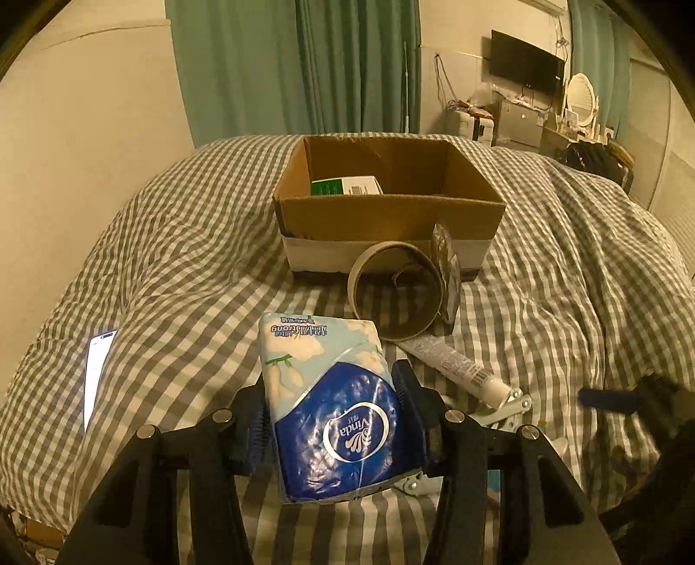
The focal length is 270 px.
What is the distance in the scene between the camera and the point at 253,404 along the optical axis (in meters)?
0.08

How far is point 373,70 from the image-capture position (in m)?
1.64

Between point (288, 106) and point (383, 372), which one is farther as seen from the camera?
point (288, 106)

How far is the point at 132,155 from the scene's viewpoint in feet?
1.32

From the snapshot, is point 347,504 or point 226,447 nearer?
point 226,447

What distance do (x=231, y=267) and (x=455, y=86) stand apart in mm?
2200

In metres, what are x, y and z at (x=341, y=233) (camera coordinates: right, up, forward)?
(-0.005, 0.042, 0.229)

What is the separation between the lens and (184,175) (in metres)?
0.41

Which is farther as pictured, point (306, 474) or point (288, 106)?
point (288, 106)

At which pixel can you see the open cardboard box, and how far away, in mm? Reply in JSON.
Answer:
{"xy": [387, 213], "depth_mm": 217}

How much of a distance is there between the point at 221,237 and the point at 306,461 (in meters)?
0.35

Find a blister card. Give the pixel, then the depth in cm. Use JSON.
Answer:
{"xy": [448, 270], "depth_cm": 19.5}

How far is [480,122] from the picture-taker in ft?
4.54

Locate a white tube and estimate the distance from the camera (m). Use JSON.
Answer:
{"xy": [457, 365], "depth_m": 0.184}

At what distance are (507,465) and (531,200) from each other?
0.49 metres

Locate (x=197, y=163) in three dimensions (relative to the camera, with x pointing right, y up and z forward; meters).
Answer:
(-0.294, 0.241, 0.438)

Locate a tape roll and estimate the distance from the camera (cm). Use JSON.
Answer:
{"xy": [398, 296], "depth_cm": 26.8}

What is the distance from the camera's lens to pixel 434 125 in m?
1.83

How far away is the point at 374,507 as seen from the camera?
4.57 inches

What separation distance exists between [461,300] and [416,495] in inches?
7.38

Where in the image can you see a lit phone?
[97, 370]

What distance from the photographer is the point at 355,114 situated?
1890mm
